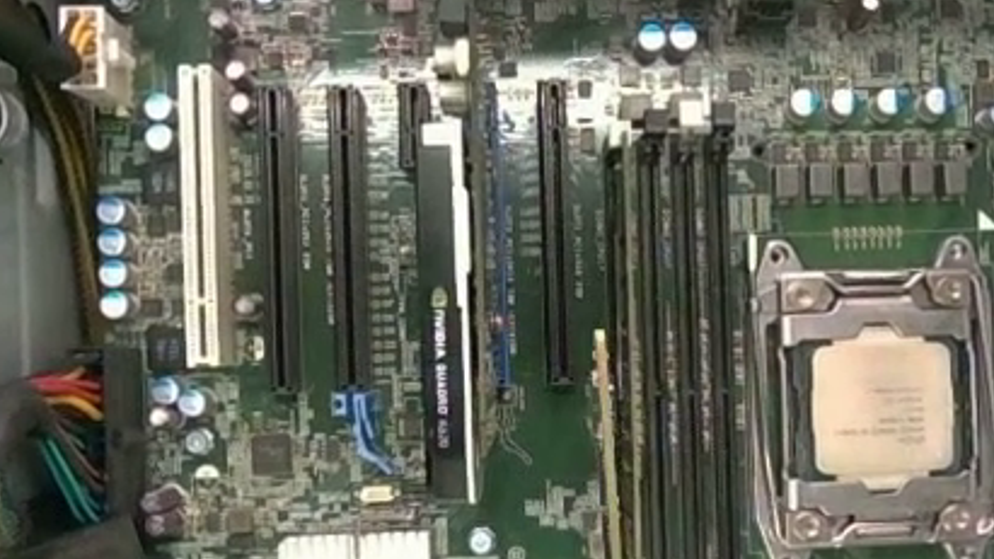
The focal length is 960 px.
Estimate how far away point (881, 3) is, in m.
0.29
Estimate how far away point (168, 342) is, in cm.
27.8
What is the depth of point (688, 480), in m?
0.29
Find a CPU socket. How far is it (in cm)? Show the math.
Position in the image: (874, 410)
Endpoints: (869, 271), (883, 544)
Size in pixels = sqrt((883 - 869)**2 + (544 - 271)**2) = 273 px
True size ~ 8.3 cm
Distance = focal length * true size / size in pixels = 960 * 8.3 / 273 = 29.2 cm
